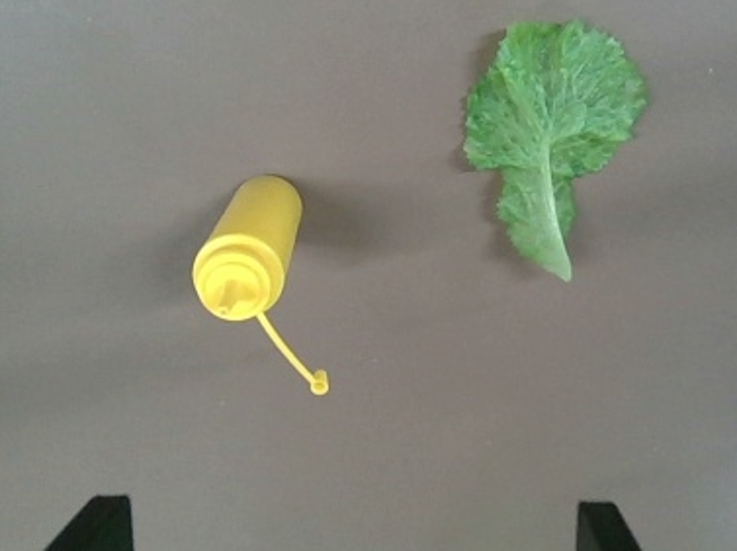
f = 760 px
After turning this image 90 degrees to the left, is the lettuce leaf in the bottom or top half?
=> top
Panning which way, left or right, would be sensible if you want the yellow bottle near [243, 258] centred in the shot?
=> left
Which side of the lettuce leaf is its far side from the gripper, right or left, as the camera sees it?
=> right
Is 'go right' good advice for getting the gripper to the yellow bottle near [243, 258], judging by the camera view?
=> no
